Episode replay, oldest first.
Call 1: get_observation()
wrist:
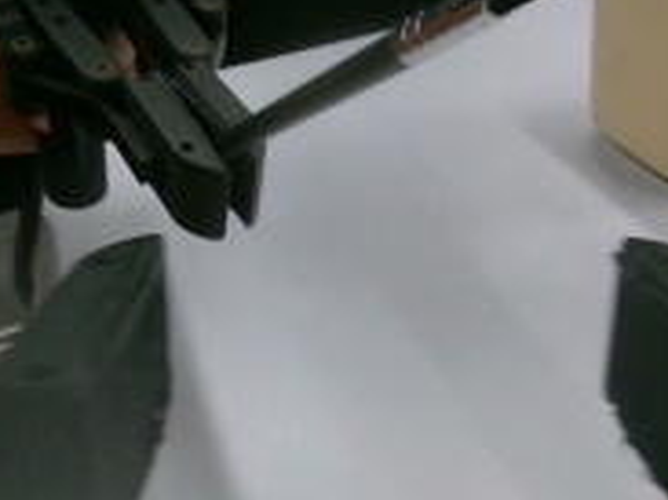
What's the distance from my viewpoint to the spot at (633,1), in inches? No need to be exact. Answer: 13
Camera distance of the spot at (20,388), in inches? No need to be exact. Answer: 3
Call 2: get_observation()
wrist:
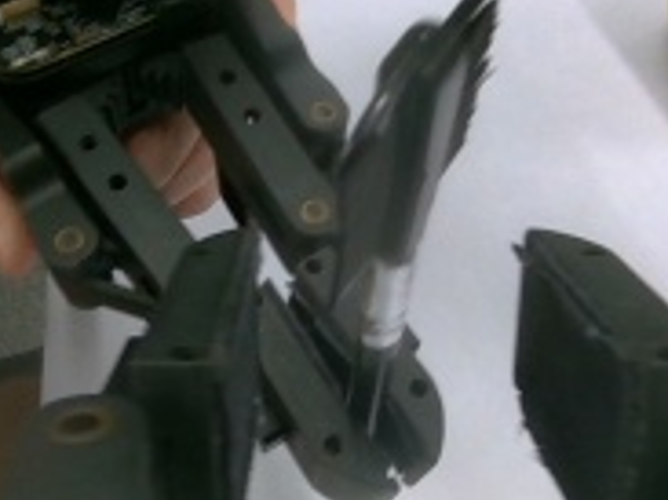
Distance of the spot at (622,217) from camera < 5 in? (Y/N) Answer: N
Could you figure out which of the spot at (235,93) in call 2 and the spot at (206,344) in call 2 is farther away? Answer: spot at (235,93) in call 2
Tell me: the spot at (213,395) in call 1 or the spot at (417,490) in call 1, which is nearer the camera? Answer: spot at (417,490) in call 1
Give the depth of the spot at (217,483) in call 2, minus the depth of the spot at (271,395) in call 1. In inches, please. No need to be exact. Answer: -8
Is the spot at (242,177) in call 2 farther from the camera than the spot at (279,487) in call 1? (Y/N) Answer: N
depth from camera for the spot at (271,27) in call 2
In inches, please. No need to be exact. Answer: 6
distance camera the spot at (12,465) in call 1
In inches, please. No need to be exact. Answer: 3
